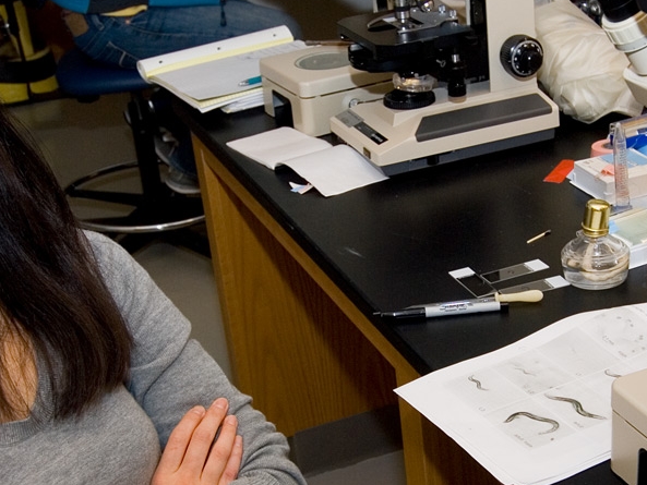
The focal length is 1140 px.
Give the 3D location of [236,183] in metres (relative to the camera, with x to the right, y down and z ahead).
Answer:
(-0.15, -0.10, 2.02)

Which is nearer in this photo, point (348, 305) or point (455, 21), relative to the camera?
point (348, 305)

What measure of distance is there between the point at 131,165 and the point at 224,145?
1754 millimetres

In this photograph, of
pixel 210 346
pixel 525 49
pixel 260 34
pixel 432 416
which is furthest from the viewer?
pixel 210 346

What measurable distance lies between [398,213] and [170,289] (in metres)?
1.65

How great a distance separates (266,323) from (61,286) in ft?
3.71

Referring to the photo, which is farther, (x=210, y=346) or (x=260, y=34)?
(x=210, y=346)

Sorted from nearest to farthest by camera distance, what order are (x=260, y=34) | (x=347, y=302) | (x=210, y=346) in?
(x=347, y=302) → (x=260, y=34) → (x=210, y=346)

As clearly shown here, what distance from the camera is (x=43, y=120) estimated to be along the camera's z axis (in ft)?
14.9

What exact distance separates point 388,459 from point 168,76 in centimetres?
92

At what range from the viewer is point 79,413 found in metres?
1.17

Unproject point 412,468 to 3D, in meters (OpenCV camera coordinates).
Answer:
(0.11, 0.28, 1.41)

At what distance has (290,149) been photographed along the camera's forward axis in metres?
1.89

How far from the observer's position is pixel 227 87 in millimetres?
2139

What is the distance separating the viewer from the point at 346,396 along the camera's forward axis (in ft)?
8.01

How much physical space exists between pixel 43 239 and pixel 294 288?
1112 millimetres

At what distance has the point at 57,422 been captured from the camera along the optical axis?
1150 millimetres

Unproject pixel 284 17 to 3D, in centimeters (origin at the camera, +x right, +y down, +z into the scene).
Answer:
(-11, -62, 319)

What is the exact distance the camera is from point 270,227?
5.99 ft

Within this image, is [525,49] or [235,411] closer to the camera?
[235,411]

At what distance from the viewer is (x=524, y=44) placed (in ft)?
5.84

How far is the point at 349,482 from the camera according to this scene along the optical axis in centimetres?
239

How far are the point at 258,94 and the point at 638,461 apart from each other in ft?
4.27
